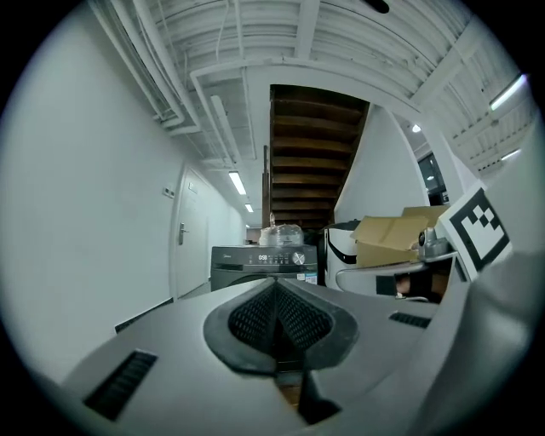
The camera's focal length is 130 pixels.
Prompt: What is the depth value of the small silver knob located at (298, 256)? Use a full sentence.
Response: The small silver knob located at (298, 256) appears at a camera distance of 61.9 centimeters.

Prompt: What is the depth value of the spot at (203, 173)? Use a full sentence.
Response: The spot at (203, 173) appears at a camera distance of 229.6 centimeters.

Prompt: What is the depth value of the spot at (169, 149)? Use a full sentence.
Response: The spot at (169, 149) appears at a camera distance of 129.0 centimeters.

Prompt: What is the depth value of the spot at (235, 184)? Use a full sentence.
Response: The spot at (235, 184) appears at a camera distance of 292.4 centimeters.

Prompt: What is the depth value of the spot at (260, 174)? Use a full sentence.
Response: The spot at (260, 174) appears at a camera distance of 297.4 centimeters.

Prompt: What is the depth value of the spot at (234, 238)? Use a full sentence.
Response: The spot at (234, 238) appears at a camera distance of 445.0 centimeters.

